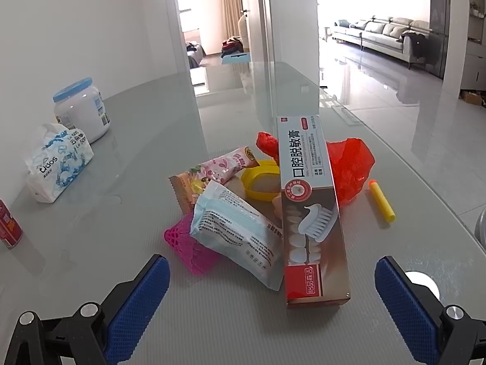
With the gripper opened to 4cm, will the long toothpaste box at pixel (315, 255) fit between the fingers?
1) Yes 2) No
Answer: 2) No
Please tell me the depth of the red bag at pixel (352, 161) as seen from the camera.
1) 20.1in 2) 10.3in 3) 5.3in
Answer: 2) 10.3in
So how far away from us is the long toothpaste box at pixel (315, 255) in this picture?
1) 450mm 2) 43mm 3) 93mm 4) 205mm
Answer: 4) 205mm
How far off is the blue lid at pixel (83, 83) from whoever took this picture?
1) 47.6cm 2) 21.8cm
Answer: 1) 47.6cm
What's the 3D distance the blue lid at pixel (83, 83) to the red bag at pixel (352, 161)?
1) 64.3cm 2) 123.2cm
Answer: 1) 64.3cm
